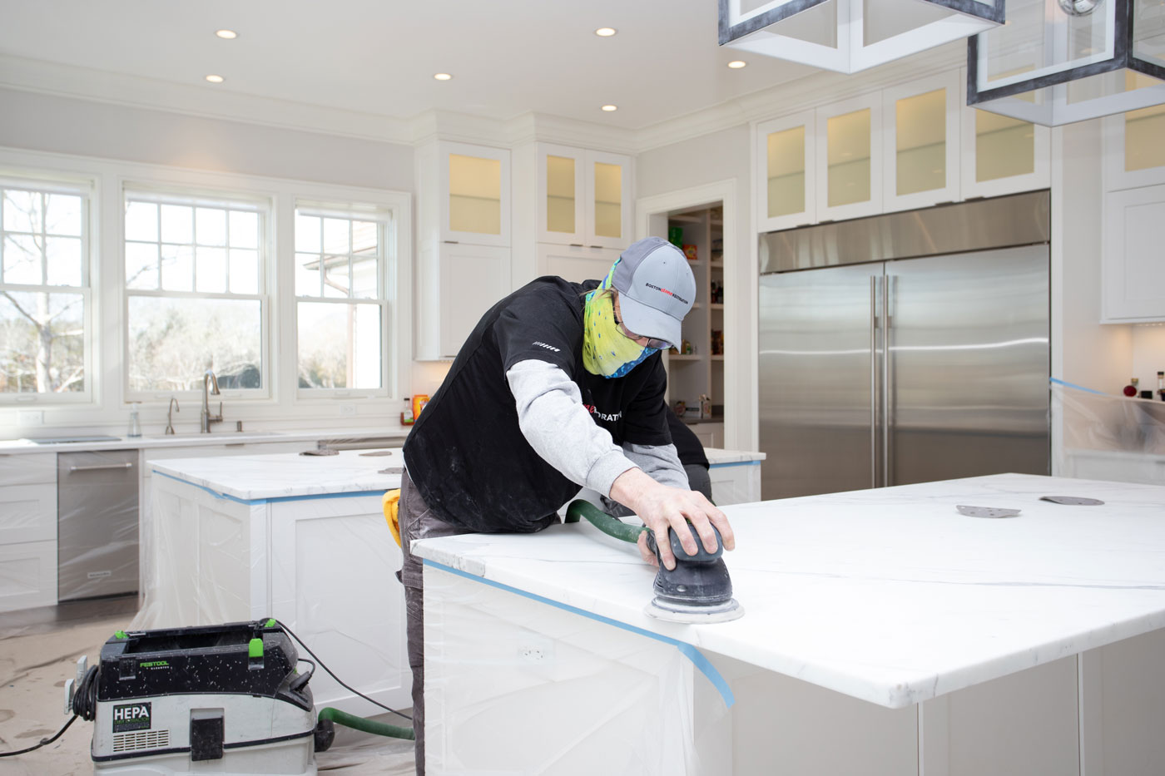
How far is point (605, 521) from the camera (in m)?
1.376
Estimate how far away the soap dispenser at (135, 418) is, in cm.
458.2
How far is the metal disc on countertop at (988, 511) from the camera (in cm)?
189.4
